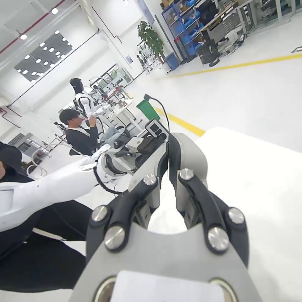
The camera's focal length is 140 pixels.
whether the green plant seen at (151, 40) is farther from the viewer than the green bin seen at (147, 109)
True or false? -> true
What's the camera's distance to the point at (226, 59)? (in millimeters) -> around 2571 mm
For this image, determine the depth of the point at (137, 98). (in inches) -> around 192.9 in
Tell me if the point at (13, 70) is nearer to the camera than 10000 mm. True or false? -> true
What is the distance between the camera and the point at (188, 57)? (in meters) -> around 4.306 m
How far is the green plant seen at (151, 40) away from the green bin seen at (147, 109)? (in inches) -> around 137.7 in
